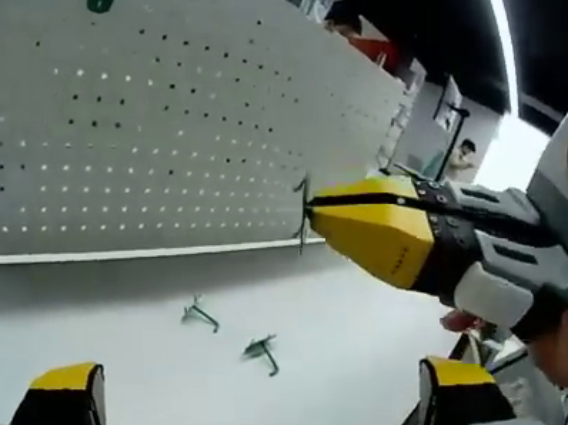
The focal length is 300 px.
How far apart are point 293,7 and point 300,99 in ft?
0.440

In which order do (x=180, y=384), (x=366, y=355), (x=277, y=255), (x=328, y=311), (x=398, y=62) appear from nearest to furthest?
(x=180, y=384) → (x=366, y=355) → (x=328, y=311) → (x=277, y=255) → (x=398, y=62)

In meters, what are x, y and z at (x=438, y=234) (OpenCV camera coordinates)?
(0.057, 0.008, 0.101)

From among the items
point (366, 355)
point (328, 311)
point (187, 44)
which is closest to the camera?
point (187, 44)

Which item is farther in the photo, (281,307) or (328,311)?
(328,311)

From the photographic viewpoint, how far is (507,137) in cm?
417.4

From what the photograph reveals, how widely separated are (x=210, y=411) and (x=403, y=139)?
542.3 centimetres

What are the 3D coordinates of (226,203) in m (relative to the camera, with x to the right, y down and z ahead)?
(-0.083, -0.014, 0.430)

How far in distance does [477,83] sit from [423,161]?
5.741ft

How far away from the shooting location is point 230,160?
0.395 meters

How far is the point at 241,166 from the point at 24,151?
28.0 centimetres

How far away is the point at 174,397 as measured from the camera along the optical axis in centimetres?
22.6

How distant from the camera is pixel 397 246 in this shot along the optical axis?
104mm

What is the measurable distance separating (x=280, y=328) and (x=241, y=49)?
34.8cm

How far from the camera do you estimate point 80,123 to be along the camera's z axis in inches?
9.72

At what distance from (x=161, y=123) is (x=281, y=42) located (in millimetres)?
181

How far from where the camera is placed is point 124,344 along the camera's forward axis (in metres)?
0.253

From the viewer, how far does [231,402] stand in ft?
0.809

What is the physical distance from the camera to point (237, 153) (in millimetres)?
396

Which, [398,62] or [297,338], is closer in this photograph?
[297,338]

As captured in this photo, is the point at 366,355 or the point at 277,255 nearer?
the point at 366,355

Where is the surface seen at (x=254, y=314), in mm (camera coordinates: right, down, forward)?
(-37, 132, 374)

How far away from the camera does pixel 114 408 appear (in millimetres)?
188
